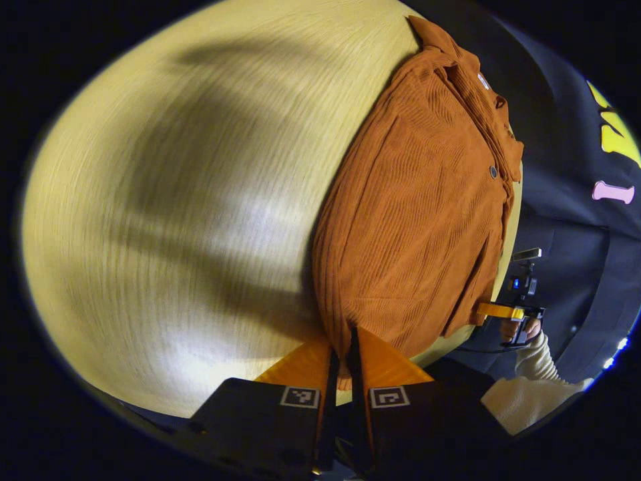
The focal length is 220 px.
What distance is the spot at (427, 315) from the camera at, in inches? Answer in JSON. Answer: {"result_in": 8.6}
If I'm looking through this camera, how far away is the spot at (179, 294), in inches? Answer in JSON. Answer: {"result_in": 3.8}
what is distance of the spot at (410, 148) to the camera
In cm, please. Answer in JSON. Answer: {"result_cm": 14.1}
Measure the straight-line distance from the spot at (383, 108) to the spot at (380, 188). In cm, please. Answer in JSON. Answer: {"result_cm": 6.9}
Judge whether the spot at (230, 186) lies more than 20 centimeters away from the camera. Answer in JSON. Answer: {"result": false}
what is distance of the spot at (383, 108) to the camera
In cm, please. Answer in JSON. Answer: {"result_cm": 12.0}
